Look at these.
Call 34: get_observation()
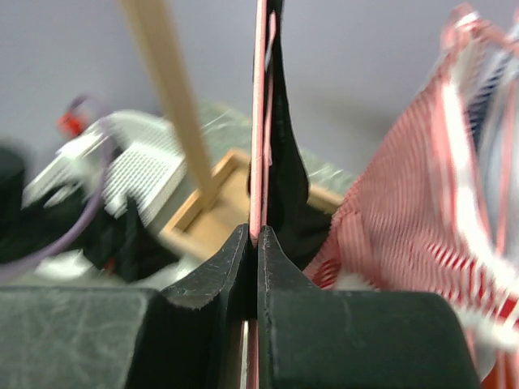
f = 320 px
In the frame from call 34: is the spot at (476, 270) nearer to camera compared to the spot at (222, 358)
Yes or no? no
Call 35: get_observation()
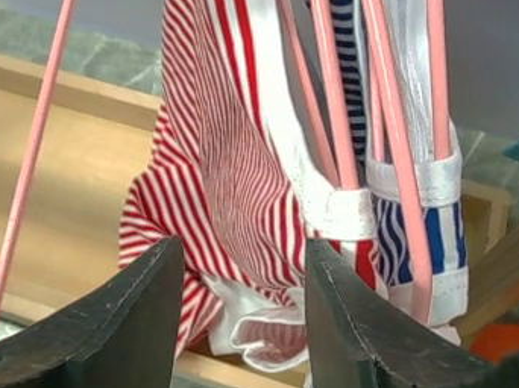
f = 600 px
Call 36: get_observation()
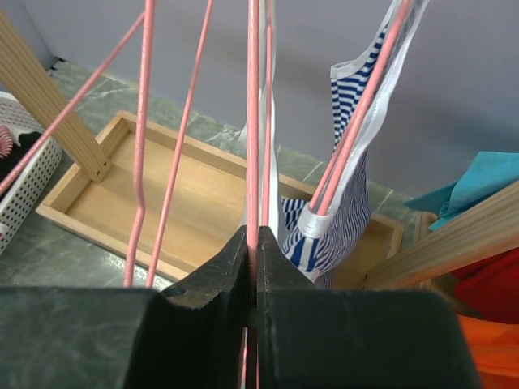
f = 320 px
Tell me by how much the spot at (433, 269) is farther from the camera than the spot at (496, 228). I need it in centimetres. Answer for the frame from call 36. 7.7 cm behind.
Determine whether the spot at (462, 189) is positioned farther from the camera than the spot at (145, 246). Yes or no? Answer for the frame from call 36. no
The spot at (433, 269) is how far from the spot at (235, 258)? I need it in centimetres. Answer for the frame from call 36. Roughly 29.0 cm in a straight line.
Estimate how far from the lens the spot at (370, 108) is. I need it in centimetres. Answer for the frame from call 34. Close to 56.8 cm.
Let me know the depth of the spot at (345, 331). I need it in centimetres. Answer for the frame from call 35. 8.8 cm or so.
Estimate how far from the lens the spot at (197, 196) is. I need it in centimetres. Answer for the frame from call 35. The camera is 46.4 cm from the spot at (197, 196).
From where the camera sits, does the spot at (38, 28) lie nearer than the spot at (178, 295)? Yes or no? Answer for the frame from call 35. no
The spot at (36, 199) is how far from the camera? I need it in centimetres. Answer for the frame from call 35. About 58.7 cm.
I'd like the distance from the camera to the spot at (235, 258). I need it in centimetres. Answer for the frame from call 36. The spot at (235, 258) sits about 10.0 cm away.
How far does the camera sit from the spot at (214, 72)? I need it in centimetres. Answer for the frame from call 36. Looks like 57.8 cm.
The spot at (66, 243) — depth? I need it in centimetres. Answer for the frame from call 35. Somewhere near 56.8 cm.
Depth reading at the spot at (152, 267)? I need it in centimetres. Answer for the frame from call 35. Around 11.7 cm.
